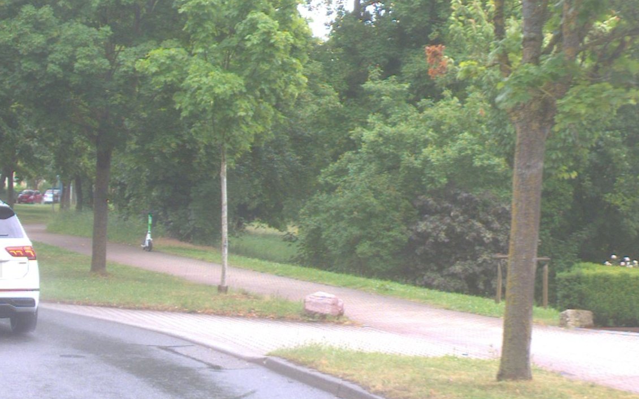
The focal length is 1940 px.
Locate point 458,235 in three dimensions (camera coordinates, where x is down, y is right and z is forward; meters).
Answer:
(0.97, 3.75, 51.99)

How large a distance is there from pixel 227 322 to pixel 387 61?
36.4 metres

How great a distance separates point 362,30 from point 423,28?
220 cm

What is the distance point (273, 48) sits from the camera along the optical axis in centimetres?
3089

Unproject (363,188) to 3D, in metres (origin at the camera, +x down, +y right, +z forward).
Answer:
(-0.29, 1.20, 53.08)

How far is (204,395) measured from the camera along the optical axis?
1596 cm

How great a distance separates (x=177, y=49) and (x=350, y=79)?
26170 mm

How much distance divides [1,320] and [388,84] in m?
33.8

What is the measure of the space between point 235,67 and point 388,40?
30.4 m

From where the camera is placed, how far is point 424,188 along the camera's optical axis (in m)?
53.4

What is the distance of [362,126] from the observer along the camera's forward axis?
200 feet

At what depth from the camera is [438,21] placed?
60271 millimetres

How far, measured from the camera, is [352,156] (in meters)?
64.7

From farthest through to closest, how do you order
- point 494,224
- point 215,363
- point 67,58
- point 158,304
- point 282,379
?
1. point 494,224
2. point 67,58
3. point 158,304
4. point 215,363
5. point 282,379

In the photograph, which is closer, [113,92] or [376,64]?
[113,92]

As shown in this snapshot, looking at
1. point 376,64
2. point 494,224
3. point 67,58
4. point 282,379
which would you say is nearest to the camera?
point 282,379

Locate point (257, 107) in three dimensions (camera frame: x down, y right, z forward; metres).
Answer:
(-1.45, -0.98, 30.71)

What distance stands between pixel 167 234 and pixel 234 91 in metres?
26.8

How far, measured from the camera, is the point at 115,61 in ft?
111

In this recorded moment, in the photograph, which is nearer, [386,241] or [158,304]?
[158,304]

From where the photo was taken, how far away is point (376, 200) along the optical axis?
172 feet

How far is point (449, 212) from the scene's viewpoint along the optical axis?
5262cm

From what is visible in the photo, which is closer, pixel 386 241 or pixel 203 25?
pixel 203 25
